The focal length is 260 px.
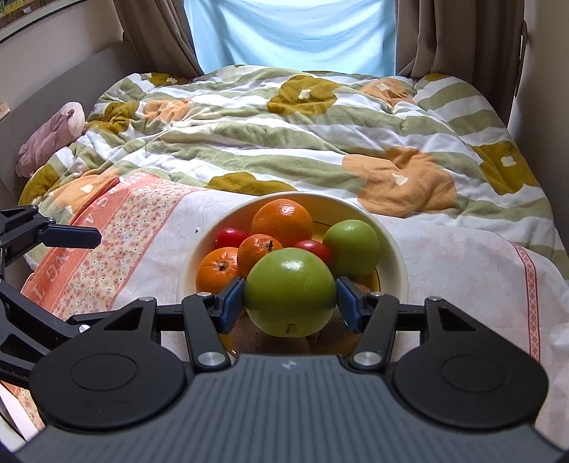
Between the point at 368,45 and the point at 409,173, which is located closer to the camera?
the point at 409,173

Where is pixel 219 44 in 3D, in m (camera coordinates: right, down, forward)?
(-0.405, -1.032, 1.288)

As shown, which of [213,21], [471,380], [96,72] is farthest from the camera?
[213,21]

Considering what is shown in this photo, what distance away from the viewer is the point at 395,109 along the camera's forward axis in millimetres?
819

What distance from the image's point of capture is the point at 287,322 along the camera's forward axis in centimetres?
12.1

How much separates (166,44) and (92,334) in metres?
1.643

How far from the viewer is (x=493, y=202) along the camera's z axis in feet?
1.608

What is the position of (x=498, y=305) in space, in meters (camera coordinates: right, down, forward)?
(0.212, 0.087, 0.194)

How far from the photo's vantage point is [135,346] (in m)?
0.055

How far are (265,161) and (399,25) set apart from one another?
0.867 metres

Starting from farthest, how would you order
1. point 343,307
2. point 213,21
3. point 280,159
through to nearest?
point 213,21 → point 280,159 → point 343,307

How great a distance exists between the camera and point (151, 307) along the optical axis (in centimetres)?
8.1

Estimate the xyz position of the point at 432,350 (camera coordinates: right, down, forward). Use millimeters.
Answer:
(37, 34, 55)

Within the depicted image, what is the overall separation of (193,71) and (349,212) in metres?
1.505

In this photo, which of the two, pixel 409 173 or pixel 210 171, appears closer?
pixel 409 173

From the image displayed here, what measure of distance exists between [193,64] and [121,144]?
2.455 feet

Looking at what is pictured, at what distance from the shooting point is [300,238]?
0.228 metres

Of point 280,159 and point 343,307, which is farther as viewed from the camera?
point 280,159

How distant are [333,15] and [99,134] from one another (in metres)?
1.214

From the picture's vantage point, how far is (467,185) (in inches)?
20.78

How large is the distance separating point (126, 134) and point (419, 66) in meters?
1.238

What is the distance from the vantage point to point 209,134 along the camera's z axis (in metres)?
0.788

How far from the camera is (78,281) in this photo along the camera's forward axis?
0.268m
